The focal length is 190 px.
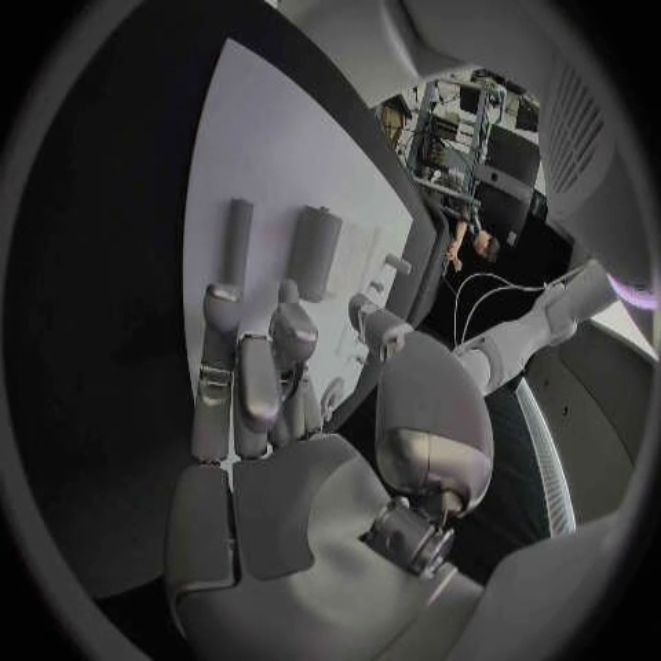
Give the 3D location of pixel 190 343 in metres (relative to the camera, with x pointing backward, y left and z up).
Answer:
(-0.115, 0.100, -0.008)

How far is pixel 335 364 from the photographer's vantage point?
0.309m

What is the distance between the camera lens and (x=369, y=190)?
19.9cm

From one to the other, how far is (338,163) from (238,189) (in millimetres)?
100

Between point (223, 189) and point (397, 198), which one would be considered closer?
point (223, 189)

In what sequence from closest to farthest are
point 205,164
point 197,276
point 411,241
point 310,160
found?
point 205,164 < point 197,276 < point 310,160 < point 411,241

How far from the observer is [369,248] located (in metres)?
0.246

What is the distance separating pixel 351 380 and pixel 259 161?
0.392 m

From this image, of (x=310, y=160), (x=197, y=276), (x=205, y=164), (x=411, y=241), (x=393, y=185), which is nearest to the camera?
(x=205, y=164)

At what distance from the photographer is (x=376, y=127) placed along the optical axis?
0.162m

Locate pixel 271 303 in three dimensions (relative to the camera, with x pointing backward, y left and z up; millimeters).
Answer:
(-160, 48, 19)

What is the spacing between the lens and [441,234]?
828 mm

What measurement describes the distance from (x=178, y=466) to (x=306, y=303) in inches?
8.04

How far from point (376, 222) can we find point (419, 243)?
30.0 centimetres

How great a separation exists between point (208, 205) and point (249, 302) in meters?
0.068

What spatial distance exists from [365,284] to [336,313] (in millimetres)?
65

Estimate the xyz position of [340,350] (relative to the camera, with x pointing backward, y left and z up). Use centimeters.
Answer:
(-29.9, -2.5, -2.7)

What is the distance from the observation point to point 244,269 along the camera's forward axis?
12.2cm

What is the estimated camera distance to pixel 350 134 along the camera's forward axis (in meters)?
0.144

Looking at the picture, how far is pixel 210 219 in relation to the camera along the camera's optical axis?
9.4cm

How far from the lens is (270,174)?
4.36 inches

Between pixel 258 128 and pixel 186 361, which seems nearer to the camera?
pixel 258 128
